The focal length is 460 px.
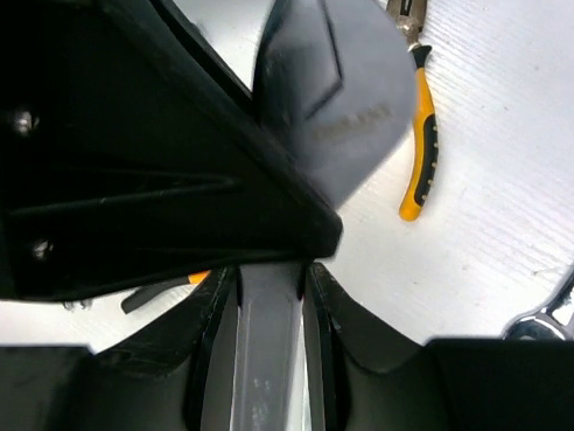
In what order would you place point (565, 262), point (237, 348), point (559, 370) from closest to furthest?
1. point (559, 370)
2. point (237, 348)
3. point (565, 262)

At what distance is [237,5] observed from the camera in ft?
0.950

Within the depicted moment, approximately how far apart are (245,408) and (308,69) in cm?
10.4

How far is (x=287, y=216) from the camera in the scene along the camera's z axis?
4.48 inches

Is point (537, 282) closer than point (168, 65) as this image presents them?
No

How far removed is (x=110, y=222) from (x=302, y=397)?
0.718 ft

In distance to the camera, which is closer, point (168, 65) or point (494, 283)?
point (168, 65)

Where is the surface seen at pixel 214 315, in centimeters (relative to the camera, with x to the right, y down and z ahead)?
(-1.5, 2.1, 9.5)

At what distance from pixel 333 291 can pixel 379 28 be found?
0.061 meters

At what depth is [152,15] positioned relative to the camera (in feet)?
0.277

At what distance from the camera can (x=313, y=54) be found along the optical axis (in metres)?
0.105

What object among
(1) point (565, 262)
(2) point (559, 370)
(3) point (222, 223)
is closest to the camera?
(2) point (559, 370)

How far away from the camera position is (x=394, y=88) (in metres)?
0.107

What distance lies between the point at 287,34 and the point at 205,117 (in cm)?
2.9

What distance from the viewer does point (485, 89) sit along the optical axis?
253mm

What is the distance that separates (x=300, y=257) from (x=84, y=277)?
5.4cm

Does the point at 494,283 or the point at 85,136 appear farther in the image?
the point at 494,283

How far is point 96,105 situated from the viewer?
0.275 feet

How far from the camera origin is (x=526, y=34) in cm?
24.7

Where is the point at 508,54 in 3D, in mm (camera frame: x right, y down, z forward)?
(120, -87, 250)

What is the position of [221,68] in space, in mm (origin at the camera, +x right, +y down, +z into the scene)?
(-16, -36, 111)

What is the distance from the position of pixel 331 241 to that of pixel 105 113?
2.58 inches

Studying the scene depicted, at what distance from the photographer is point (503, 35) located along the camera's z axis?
25.0cm
